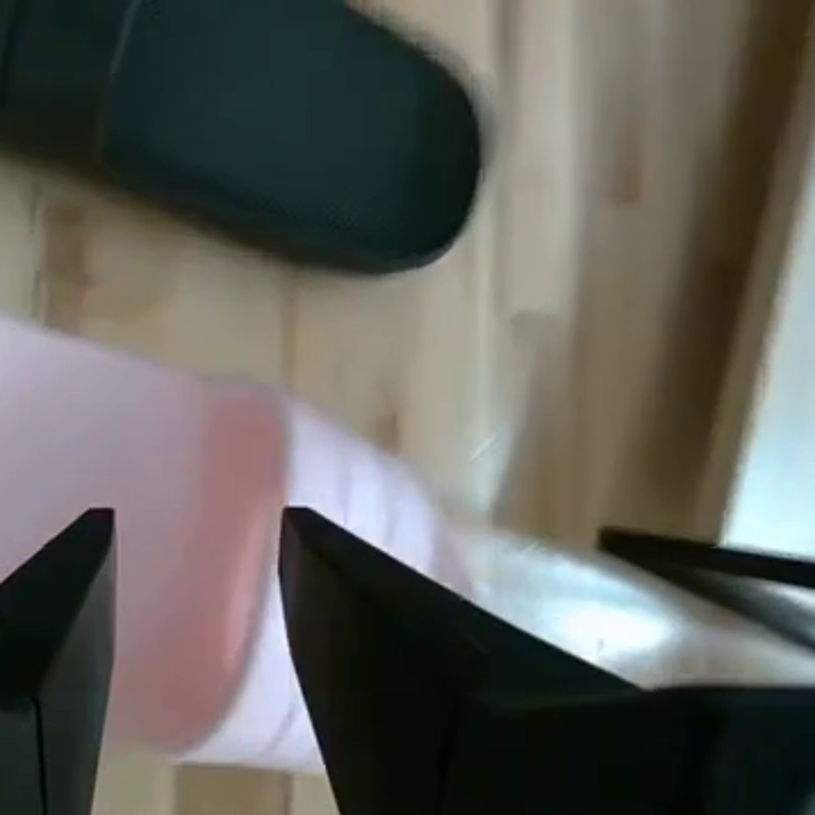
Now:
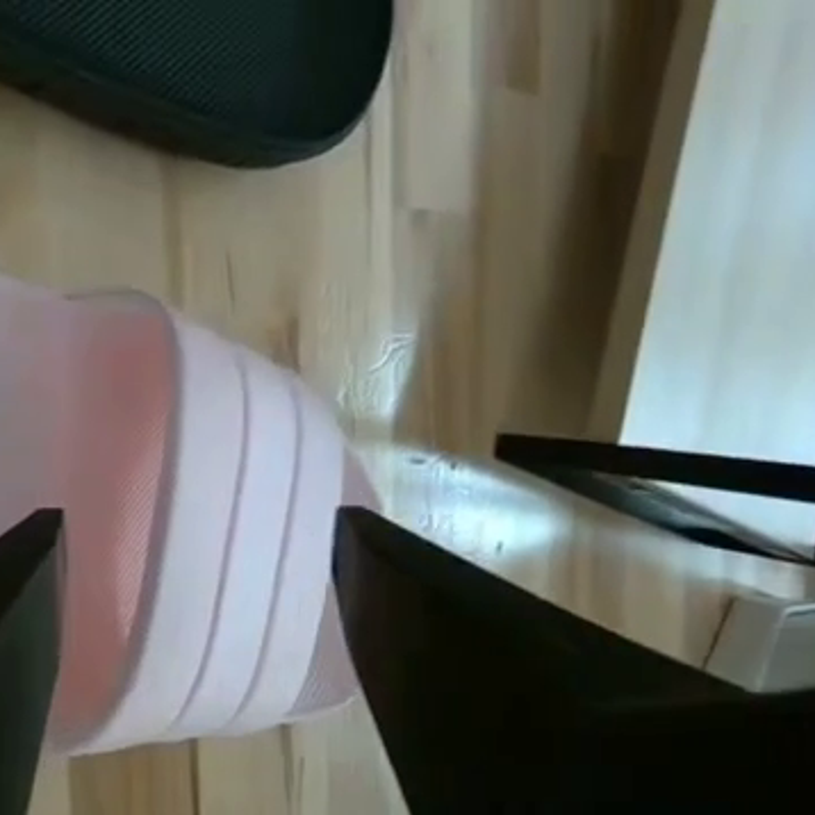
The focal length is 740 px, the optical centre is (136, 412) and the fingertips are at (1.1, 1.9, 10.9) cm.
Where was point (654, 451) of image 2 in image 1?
[760, 554]
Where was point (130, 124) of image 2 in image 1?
[258, 242]
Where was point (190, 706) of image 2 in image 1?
[285, 734]
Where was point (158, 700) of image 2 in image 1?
[255, 725]
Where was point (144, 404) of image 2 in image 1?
[259, 474]
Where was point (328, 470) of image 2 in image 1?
[419, 539]
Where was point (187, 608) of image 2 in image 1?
[281, 654]
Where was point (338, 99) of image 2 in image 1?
[438, 220]
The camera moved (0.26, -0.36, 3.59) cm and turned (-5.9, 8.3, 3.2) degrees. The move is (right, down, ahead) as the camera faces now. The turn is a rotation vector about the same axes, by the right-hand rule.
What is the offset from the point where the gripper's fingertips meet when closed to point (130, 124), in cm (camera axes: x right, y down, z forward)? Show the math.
Match in image 1: (258, 242)
Lens distortion: small
Without the rotation = (258, 242) rotated by (5.9, -8.3, -3.2) degrees = (140, 158)
Disparity in y = 158 - 124 = 34 px
Pixels from centre = 158 - 412 = -254 px
Depth = (focal length * move down - pixels from centre * move ahead) / disparity = (740 * (-0.36) - (-254) * 3.59) / 34 = (-266.4 - (-911.86)) / 34 = 645.46 / 34 = 19.0 cm
Right of the camera = (x - centre x) * depth / focal length = (130 - 136) * 19.0 / 740 = -0.2 cm
Down from the camera = (y - centre y) * depth / focal length = (124 - 412) * 19.0 / 740 = -7.4 cm
From the fingertips = (right, down, depth) - fingertips = (-0.2, -7.4, 19.0) - (1.1, 1.9, 10.9) = (-1.3, -9.3, 8.1) cm
Between the fingers? no
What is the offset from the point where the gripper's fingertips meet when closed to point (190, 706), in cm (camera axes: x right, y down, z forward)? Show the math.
Match in image 1: (285, 734)
Lens distortion: small
Without the rotation = (285, 734) rotated by (5.9, -8.3, -3.2) degrees = (187, 636)
Disparity in y = 636 - 706 = -70 px
Pixels from centre = 636 - 412 = 224 px
Depth = (focal length * move down - pixels from centre * move ahead) / disparity = (740 * (-0.36) - 224 * 3.59) / (-70) = (-266.4 - 804.16) / (-70) = -1070.56 / (-70) = 15.3 cm
Right of the camera = (x - centre x) * depth / focal length = (190 - 136) * 15.3 / 740 = 1.1 cm
Down from the camera = (y - centre y) * depth / focal length = (706 - 412) * 15.3 / 740 = 6.1 cm
From the fingertips = (right, down, depth) - fingertips = (1.1, 6.1, 15.3) - (1.1, 1.9, 10.9) = (0.0, 4.2, 4.4) cm
Between the fingers? no
